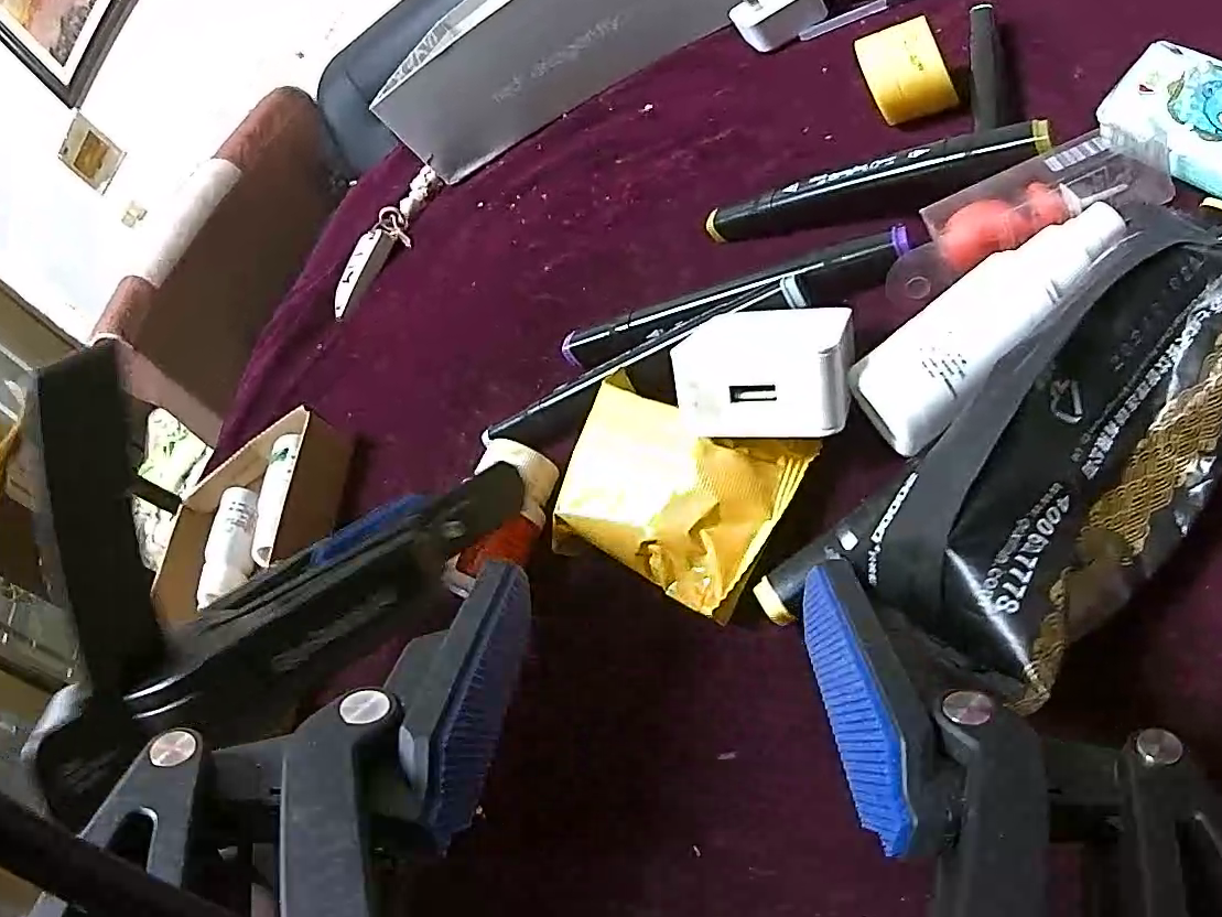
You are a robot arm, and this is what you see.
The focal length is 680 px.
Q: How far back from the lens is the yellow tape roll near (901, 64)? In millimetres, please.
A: about 228 mm
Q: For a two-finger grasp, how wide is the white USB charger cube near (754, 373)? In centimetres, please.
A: about 4.5 cm
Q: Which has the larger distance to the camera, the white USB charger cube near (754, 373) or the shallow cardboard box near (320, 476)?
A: the shallow cardboard box
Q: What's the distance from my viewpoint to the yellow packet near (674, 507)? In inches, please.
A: about 7.5 in
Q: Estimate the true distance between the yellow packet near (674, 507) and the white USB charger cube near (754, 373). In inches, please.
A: about 1.8 in
